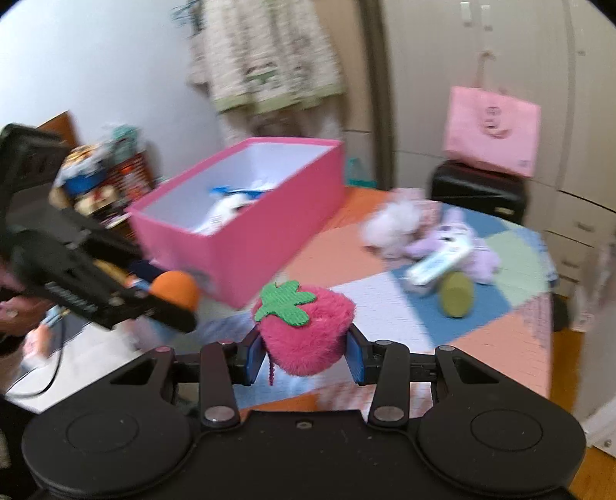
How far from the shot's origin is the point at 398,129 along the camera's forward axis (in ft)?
3.288

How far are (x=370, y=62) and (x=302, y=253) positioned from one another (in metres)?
0.732

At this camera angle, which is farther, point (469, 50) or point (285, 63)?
point (285, 63)

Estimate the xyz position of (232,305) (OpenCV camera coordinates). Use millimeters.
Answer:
(-82, 45, 322)

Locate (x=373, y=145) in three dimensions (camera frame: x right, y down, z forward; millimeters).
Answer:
(312, -548, 1193)

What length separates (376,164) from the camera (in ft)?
3.959

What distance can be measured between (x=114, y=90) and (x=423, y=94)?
4.495 feet

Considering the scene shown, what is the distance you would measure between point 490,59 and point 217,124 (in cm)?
141.5

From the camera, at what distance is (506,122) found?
651mm

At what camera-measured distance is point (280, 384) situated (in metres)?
0.247

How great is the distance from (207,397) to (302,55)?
1238mm

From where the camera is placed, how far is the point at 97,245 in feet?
0.648

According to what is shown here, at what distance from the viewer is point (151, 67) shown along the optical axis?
102.8cm

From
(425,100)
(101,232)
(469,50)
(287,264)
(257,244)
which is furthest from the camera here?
(425,100)

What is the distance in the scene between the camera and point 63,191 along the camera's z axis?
87.1 centimetres

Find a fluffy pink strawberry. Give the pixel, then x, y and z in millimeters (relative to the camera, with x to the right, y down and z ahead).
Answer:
(305,332), at (1, 27, 116)

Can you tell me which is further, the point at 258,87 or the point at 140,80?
the point at 140,80

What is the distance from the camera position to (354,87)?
3.573 ft
